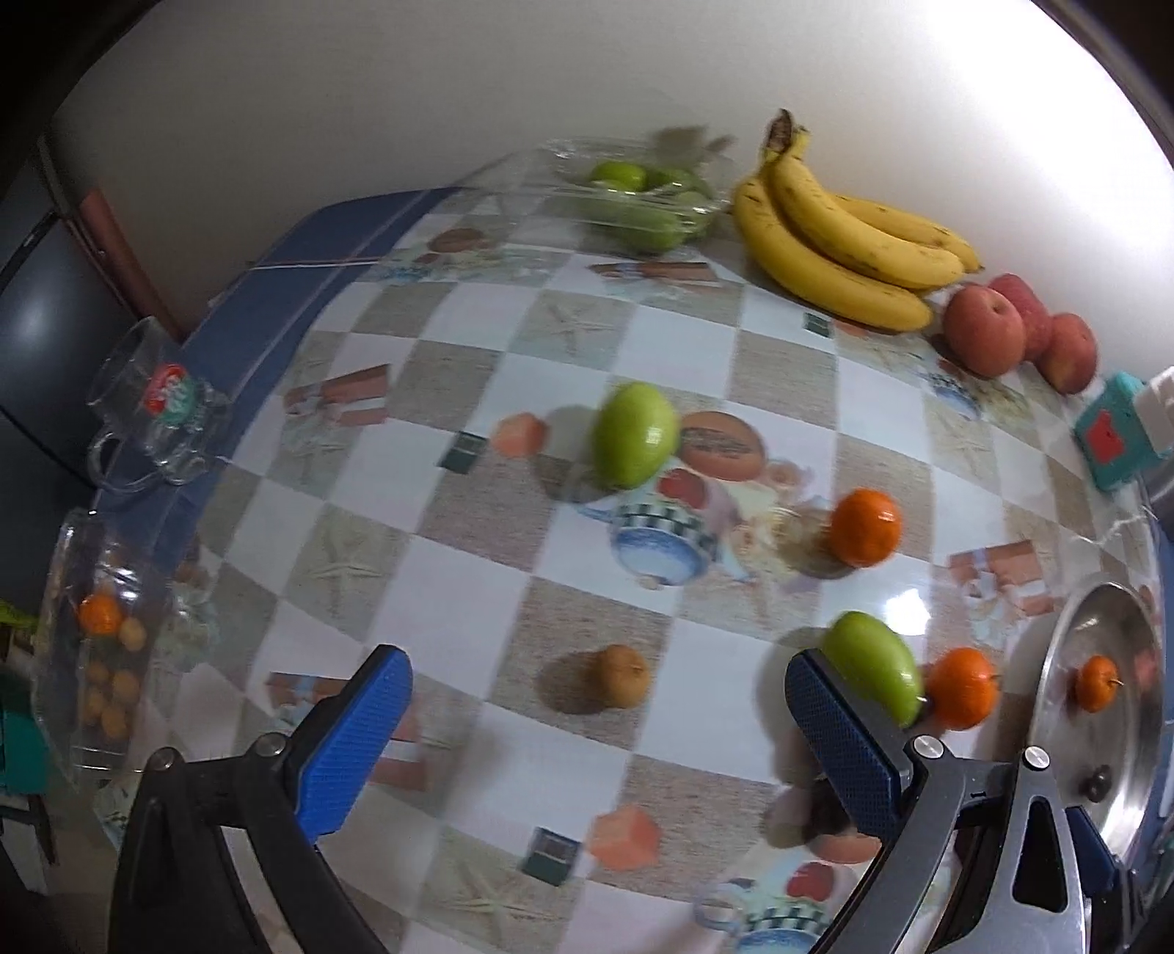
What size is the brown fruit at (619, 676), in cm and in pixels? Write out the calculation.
Physical size: about 2.1 cm
Opposite edges: (596, 676), (651, 676)
Apparent size = 651 - 596 = 55 px
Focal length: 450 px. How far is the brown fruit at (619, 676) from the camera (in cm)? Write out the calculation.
Depth = focal length * physical size / apparent size = 450 * 2.1 / 55 = 17.2 cm
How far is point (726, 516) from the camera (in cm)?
21.1
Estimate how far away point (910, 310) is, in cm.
23.9
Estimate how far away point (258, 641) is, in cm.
19.3
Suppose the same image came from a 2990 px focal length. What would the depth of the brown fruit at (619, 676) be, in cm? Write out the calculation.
Depth = focal length * physical size / apparent size = 2990 * 2.1 / 55 = 114.2 cm
